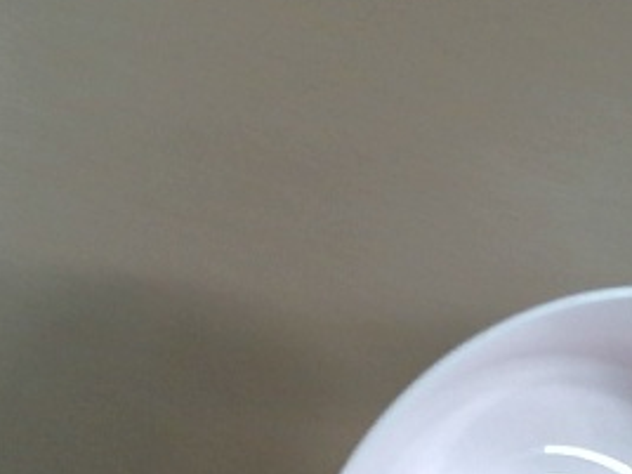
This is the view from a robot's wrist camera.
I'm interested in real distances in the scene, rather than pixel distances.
As the crow flies, the spot at pixel [428, 416] to the spot at pixel [199, 416] is 15 centimeters.
The spot at pixel [501, 343] lies at roughly 15 centimeters from the camera.
Of the spot at pixel [218, 107] and the spot at pixel [428, 416], the lower depth value goes to the spot at pixel [428, 416].
The distance separating the spot at pixel [218, 107] and the spot at pixel [43, 402] is roughly 11 centimeters.
